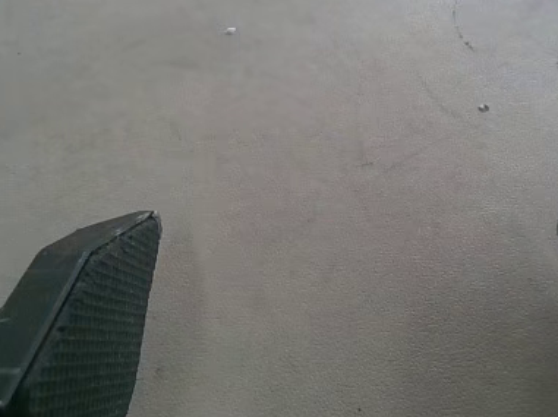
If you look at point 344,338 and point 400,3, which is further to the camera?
point 400,3

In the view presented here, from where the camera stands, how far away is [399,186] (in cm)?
12.1

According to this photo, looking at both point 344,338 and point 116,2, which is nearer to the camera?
point 344,338

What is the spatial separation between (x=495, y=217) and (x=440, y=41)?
0.187 feet

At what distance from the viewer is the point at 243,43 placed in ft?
0.498

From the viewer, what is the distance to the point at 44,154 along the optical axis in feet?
0.436

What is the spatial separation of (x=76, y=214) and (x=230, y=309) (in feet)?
0.135

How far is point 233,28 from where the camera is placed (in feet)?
0.510

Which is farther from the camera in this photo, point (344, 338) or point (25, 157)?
point (25, 157)

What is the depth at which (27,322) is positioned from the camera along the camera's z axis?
0.211 feet

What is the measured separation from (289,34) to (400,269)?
0.076 m

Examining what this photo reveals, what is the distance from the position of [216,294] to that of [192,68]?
66 millimetres

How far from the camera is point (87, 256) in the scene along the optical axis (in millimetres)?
75

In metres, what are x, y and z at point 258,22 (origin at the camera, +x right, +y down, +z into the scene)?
(-0.005, -0.050, 0.156)

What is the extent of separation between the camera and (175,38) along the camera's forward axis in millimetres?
155

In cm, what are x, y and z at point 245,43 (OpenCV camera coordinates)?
(-0.9, -4.4, 15.2)

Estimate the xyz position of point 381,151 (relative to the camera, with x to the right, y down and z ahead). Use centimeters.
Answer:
(2.3, -1.3, 12.7)

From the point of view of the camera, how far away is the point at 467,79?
13.8cm

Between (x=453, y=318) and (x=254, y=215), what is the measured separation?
1.74 inches

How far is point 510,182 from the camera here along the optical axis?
0.119 meters

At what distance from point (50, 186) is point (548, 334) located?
0.104m
